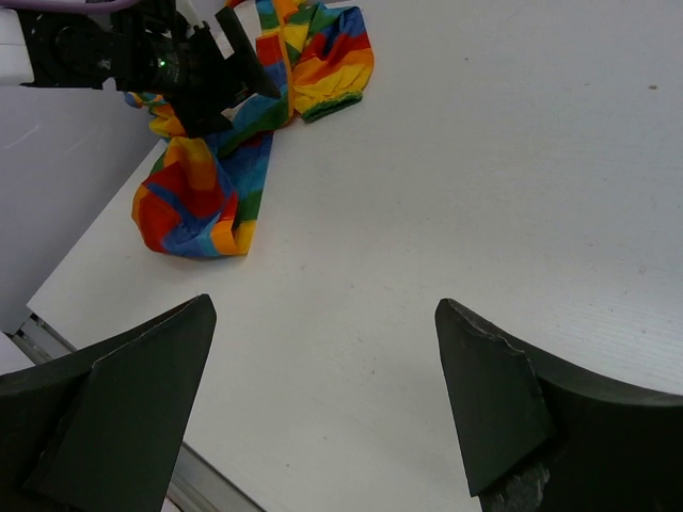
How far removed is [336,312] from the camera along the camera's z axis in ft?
1.309

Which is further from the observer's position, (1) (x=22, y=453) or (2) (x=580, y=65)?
(2) (x=580, y=65)

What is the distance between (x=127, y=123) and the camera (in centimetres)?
72.6

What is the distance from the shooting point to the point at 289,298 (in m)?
0.432

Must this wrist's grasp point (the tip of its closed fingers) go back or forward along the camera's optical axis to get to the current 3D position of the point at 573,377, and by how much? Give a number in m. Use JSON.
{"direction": "back", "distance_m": 0.067}

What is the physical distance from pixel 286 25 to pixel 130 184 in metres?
0.368

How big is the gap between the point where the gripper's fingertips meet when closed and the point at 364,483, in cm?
22.0

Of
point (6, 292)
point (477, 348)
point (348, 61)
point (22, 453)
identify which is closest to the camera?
point (22, 453)

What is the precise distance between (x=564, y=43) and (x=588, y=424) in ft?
1.703

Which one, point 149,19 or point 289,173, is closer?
point 149,19

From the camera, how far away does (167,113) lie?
62.9 cm

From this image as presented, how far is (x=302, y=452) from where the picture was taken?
1.120ft

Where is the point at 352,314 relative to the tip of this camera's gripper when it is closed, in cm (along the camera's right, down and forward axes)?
(1.6, 3.2, 24.1)

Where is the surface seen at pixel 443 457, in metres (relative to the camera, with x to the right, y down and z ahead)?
(0.073, 0.139, 0.297)

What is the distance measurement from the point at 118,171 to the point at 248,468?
59.9 cm

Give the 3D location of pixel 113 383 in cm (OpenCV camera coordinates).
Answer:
(-4.7, 2.5, 8.5)

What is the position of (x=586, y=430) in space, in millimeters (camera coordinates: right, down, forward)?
(37, 25, 62)

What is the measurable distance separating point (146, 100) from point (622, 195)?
0.618 meters

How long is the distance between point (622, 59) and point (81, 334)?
70.5cm

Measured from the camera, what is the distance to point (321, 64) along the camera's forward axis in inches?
23.15

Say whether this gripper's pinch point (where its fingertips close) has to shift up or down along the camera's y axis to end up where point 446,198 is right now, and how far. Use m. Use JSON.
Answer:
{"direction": "up", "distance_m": 0.080}

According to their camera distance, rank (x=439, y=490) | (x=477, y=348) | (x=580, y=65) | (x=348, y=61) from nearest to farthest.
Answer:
1. (x=477, y=348)
2. (x=439, y=490)
3. (x=580, y=65)
4. (x=348, y=61)

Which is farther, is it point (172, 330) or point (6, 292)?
point (6, 292)

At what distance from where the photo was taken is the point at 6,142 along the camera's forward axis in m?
0.603

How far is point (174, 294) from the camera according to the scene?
1.681 ft

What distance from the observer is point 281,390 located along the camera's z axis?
0.379m

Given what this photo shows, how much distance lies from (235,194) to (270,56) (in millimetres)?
234
